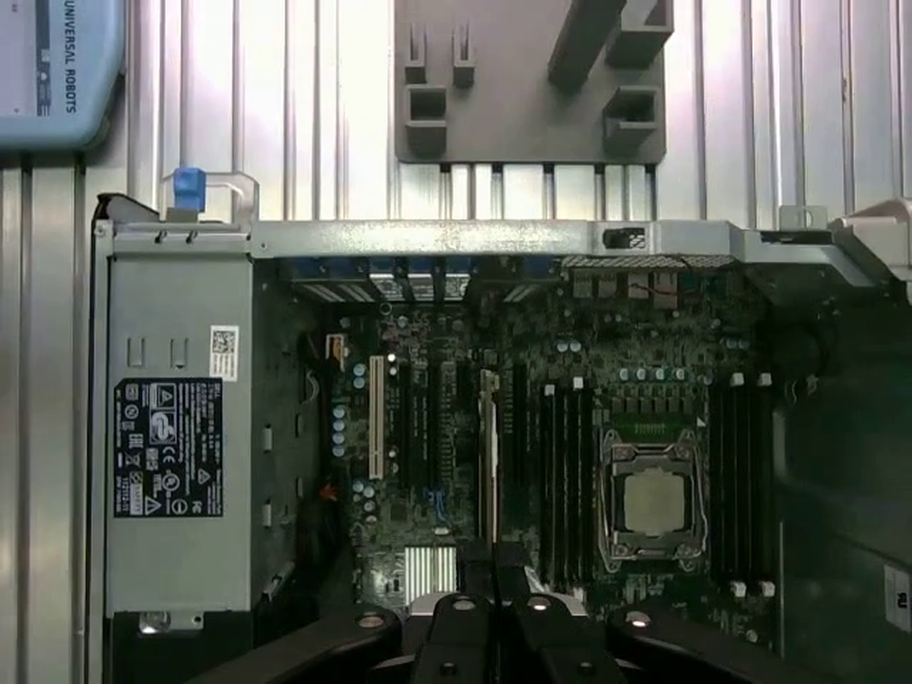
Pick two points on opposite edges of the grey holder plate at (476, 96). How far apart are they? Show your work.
Physical span ~ 20.7 cm
Edges: (395, 81), (663, 81)
Span in pixels = 663 - 395 = 268 px
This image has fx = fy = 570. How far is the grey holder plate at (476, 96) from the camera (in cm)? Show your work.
Distance from the camera = focal length * physical span / span in pixels = 570 * 20.7 / 268 = 44.0 cm
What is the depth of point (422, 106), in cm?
40.1
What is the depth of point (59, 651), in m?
0.406
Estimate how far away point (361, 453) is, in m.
0.403
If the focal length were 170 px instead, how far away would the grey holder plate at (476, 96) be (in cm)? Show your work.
Distance from the camera = focal length * physical span / span in pixels = 170 * 20.7 / 268 = 13.1 cm
